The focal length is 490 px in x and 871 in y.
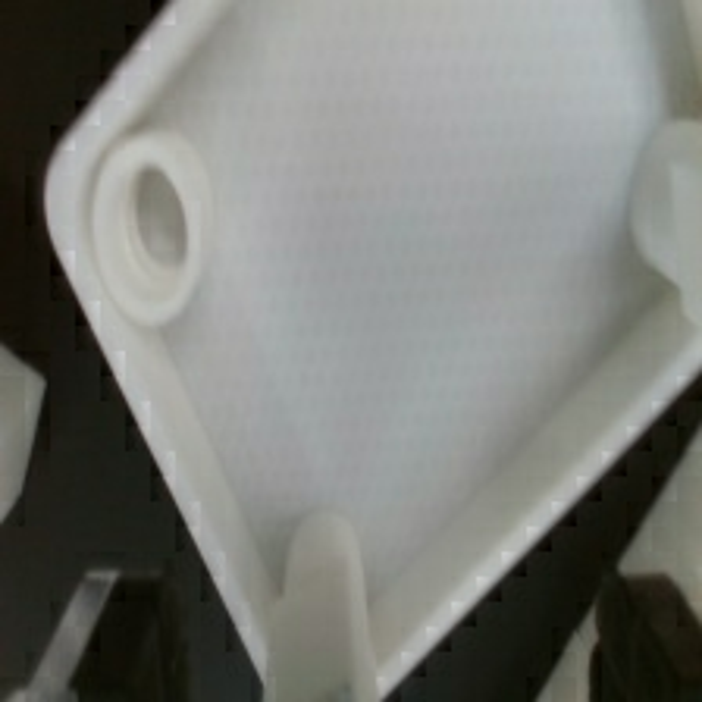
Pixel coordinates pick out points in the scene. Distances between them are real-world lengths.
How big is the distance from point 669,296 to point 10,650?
29.0 cm

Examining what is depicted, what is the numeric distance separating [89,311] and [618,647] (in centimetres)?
15.6

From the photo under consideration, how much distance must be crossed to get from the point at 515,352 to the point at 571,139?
0.167 ft

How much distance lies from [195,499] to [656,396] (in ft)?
0.561

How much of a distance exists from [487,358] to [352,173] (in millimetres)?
70

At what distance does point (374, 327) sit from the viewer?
198mm

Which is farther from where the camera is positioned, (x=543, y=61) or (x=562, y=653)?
(x=562, y=653)

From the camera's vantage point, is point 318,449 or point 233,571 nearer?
point 233,571

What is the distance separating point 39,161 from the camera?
0.180 meters

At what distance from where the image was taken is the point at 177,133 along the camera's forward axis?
0.179 meters

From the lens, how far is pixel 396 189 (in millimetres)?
189

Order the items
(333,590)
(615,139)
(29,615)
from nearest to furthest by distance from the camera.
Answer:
(333,590), (615,139), (29,615)

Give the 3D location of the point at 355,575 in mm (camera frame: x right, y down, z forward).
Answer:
(0, 48, 184)

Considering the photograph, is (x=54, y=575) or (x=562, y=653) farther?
(x=562, y=653)

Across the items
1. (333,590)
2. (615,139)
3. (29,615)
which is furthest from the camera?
(29,615)

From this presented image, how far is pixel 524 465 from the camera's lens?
20.6 cm

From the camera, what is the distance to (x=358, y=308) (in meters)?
0.197

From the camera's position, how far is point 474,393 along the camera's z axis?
0.205 m

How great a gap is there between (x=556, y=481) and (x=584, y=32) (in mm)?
94

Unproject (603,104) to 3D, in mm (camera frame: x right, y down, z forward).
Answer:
(94, -51, 188)

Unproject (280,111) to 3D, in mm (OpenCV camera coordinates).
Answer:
(-28, -48, 181)

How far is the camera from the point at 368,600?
21.8 cm

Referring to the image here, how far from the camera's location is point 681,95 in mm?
190
